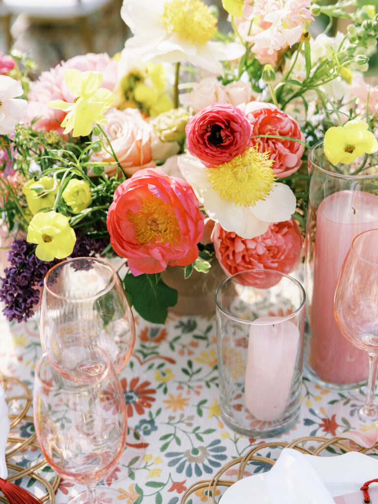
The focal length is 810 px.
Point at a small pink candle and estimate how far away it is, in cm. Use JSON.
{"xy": [270, 366], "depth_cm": 74.2}
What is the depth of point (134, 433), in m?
0.776
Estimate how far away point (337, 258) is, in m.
0.762
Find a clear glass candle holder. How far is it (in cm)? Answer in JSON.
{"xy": [260, 351], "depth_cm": 73.7}
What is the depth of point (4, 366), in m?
0.861
